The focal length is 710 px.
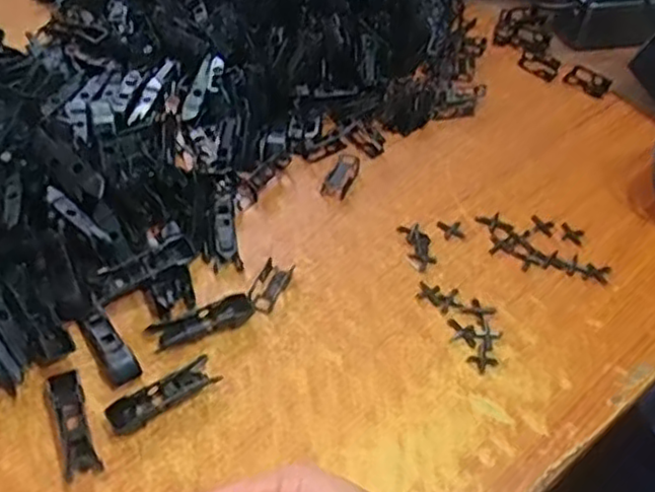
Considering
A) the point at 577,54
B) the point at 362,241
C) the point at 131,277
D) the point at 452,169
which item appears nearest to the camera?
the point at 131,277

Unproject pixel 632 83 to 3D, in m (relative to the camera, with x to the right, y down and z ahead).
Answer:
(0.276, -0.147, 0.652)

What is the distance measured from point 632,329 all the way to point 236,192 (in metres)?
0.298

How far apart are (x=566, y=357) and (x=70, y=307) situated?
0.320 meters

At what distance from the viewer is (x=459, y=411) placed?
0.435 m

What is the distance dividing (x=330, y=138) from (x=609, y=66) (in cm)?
29.8

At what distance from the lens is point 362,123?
0.597 metres

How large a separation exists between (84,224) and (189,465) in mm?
181

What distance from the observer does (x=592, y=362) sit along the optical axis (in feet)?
1.529

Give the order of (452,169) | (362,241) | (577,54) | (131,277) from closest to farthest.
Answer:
(131,277)
(362,241)
(452,169)
(577,54)

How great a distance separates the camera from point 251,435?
416 millimetres

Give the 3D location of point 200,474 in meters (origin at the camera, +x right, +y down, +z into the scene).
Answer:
(-0.071, 0.128, 0.397)

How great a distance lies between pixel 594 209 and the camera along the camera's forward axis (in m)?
0.557

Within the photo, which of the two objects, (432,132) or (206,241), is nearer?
(206,241)

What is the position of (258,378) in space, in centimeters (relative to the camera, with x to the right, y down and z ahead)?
(-4.3, 8.2, 44.1)

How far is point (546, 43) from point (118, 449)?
552 mm

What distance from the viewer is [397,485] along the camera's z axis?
15.83 inches

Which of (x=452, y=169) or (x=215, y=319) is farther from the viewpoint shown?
(x=452, y=169)

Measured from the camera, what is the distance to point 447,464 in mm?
410

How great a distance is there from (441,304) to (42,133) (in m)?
0.311

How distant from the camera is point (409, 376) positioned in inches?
17.75

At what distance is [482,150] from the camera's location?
603 millimetres

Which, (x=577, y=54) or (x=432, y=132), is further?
(x=577, y=54)
